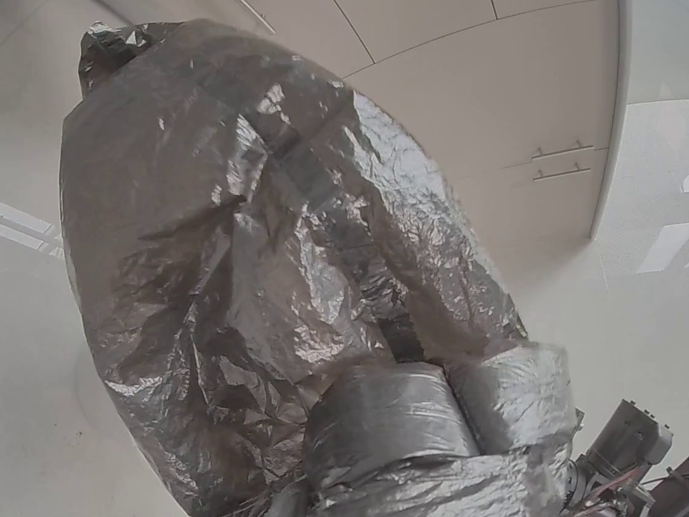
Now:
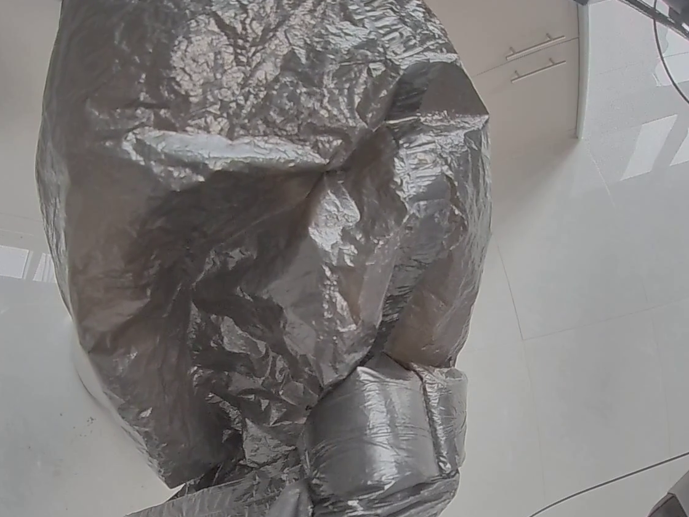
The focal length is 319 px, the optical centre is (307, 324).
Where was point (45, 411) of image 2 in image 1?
[43, 419]
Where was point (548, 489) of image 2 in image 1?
out of view
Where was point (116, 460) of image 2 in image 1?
[95, 470]
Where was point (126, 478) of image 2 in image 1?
[100, 487]
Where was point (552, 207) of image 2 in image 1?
[550, 302]
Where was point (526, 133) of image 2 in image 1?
[540, 227]
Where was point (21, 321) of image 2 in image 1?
[37, 339]
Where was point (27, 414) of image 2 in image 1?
[28, 419]
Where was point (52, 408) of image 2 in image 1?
[49, 418]
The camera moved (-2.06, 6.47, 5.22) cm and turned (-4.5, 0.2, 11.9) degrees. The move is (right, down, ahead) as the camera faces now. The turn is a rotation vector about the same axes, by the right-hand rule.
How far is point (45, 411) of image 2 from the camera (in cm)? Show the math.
In image 1: (43, 419)
Lens distortion: too large to triangulate
Depth by eye ≈ 26.8 cm
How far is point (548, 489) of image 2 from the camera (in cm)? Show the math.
In image 1: out of view, so can't triangulate
Depth by eye ≈ 73.7 cm
